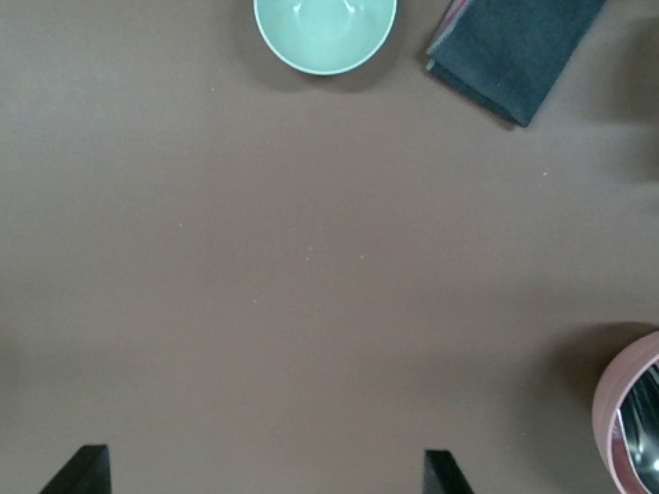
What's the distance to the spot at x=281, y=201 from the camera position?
53.1 cm
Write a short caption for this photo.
Overhead view of a mostly bare tabletop
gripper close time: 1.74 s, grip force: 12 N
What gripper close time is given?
1.74 s
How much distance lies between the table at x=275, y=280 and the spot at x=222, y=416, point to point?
16.2 cm
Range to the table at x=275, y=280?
54.3 cm
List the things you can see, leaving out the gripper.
Green bowl, folded dark cloth, pink container with a shiny metal item inside, greyish-brown surface
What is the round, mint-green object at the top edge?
It is a bowl, partly cut off by the top of the photo.
